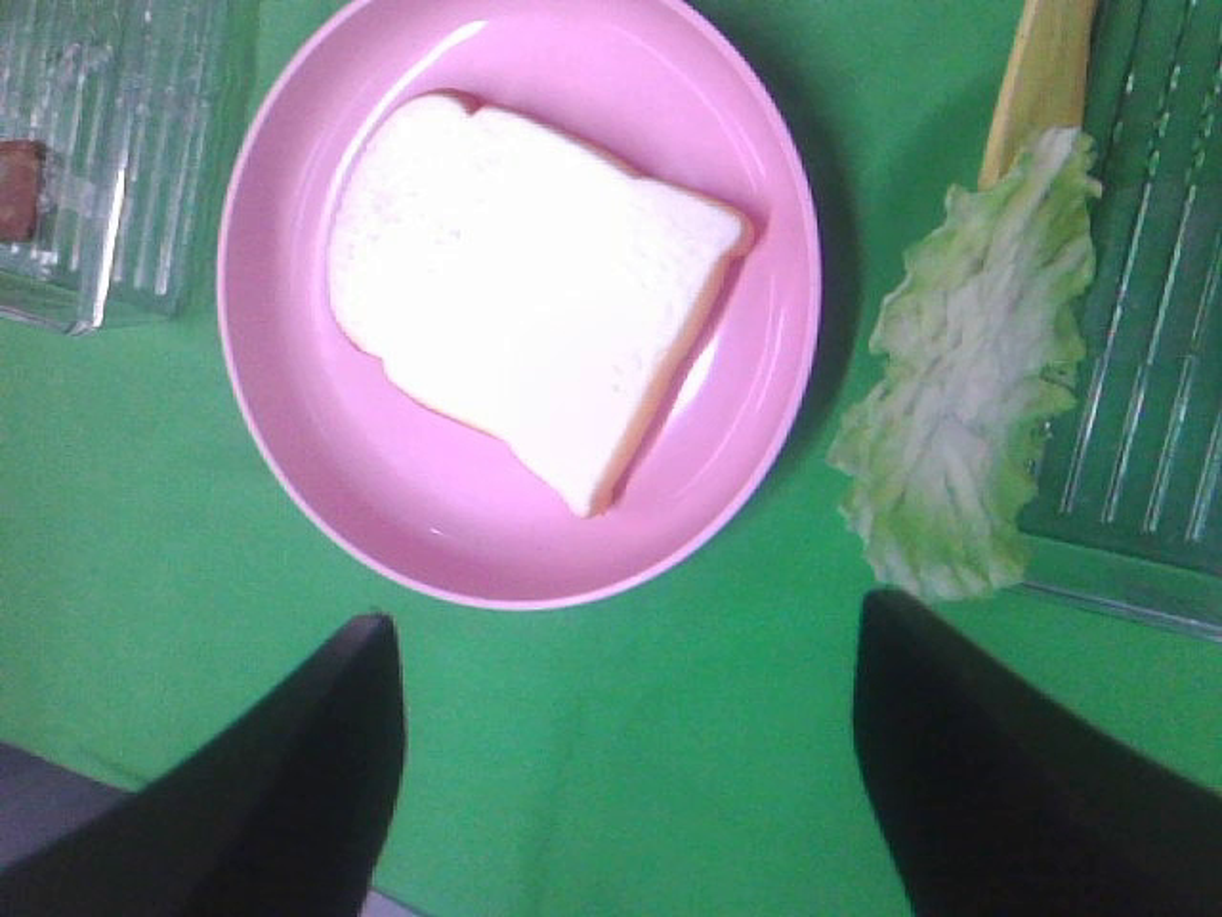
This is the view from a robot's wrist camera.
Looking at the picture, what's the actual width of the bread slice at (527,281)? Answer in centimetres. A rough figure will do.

13 centimetres

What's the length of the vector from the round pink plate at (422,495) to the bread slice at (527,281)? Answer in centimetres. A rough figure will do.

9 centimetres

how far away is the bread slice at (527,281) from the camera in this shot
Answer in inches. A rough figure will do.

12 inches

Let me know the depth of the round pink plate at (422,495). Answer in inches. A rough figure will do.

14 inches

